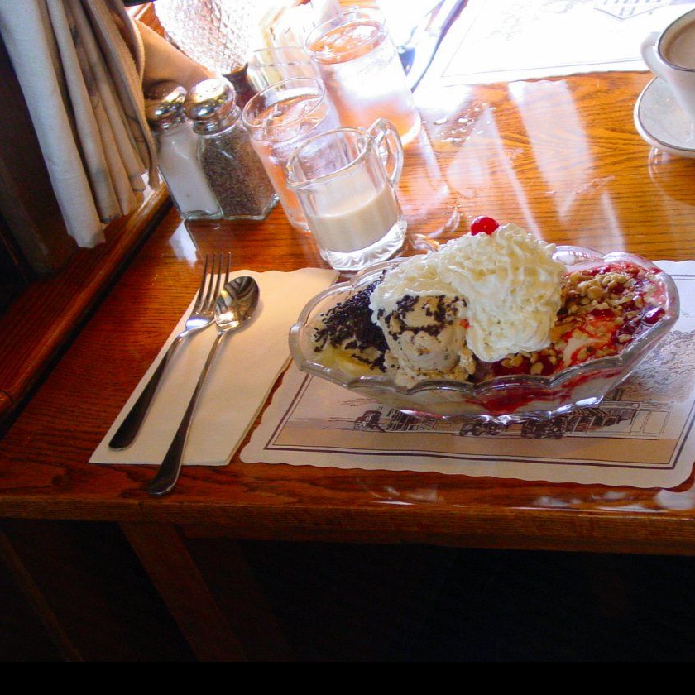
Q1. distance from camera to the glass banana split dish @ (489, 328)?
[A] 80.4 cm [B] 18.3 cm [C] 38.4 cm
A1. A

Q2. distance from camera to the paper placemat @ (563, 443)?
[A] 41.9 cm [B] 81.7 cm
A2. B

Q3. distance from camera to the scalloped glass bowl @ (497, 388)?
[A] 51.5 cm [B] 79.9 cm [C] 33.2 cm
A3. B

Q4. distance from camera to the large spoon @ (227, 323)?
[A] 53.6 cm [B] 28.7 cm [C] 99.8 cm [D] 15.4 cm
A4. C

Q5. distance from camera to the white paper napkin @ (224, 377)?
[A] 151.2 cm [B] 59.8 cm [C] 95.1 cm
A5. C

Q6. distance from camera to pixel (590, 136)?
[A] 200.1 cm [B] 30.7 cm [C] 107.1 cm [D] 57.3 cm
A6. C

